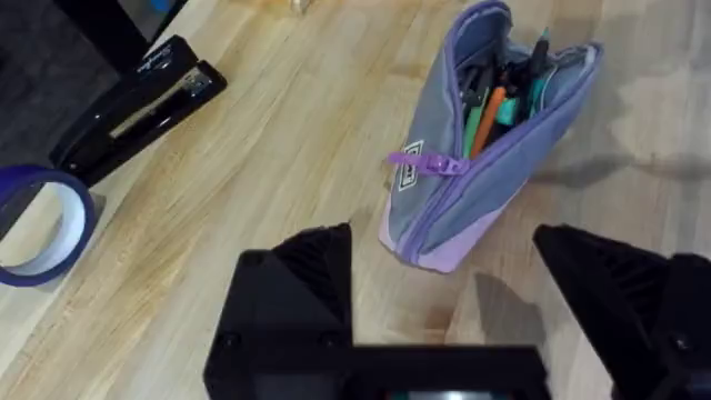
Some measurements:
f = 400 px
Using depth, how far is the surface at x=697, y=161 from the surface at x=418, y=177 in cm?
I get 26 cm.
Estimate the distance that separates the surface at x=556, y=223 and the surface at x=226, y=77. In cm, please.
Straight line: 36 cm.
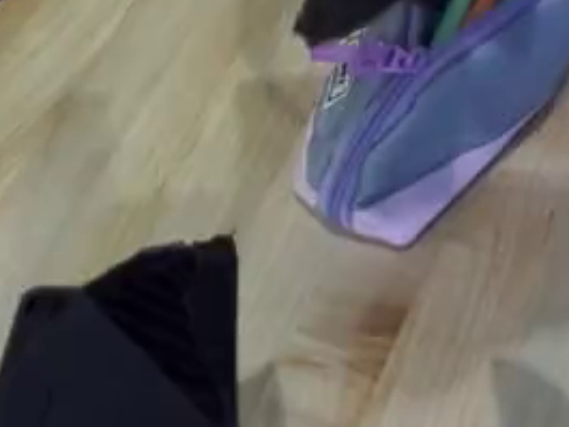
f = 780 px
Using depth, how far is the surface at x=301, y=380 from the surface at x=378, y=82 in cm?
I get 14 cm.
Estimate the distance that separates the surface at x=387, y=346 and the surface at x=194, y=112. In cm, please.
Straight line: 17 cm.
